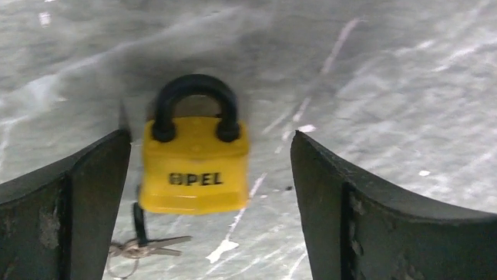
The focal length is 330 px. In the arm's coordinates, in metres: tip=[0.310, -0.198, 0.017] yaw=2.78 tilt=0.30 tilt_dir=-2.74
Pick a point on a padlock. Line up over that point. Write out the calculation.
Padlock: pixel (196, 146)
Going straight down, the gripper lands at: (209, 135)
Gap right in the picture ≈ -0.007 m
Gap up in the picture ≈ 0.005 m, after correcting for the viewing angle (in raw pixels, the point is below the landing spot)
Picture right, in the arm's axes = (cos(yaw), sin(yaw)) = (cos(2.78), sin(2.78)) = (-0.935, 0.354)
Picture up, in the arm's axes = (-sin(yaw), cos(yaw)) = (-0.354, -0.935)
Move = gap right * picture right + gap up * picture up = -0.007 * (-0.935, 0.354) + 0.005 * (-0.354, -0.935) = (0.005, -0.007) m
Goal = tip + move = (0.310, -0.198) + (0.005, -0.007) = (0.315, -0.205) m
Length of the move = sqrt(0.005^2 + (-0.007)^2) = 0.009 m
Lined up to begin with (within 0.02 m)? 0.009 < 0.02, so yes
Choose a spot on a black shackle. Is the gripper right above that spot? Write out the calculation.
Black shackle: pixel (191, 85)
Going straight down, the gripper lands at: (209, 135)
Gap right in the picture ≈ -0.007 m
Gap up in the picture ≈ 0.026 m
Picture right, in the arm's axes = (cos(yaw), sin(yaw)) = (cos(2.78), sin(2.78)) = (-0.935, 0.354)
Picture up, in the arm's axes = (-sin(yaw), cos(yaw)) = (-0.354, -0.935)
Move = gap right * picture right + gap up * picture up = -0.007 * (-0.935, 0.354) + 0.026 * (-0.354, -0.935) = (-0.003, -0.027) m
Goal = tip + move = (0.310, -0.198) + (-0.003, -0.027) = (0.307, -0.225) m
Length of the move = sqrt((-0.003)^2 + (-0.027)^2) = 0.027 m
Lined up (within 0.02 m)? 0.027 >= 0.02, so no
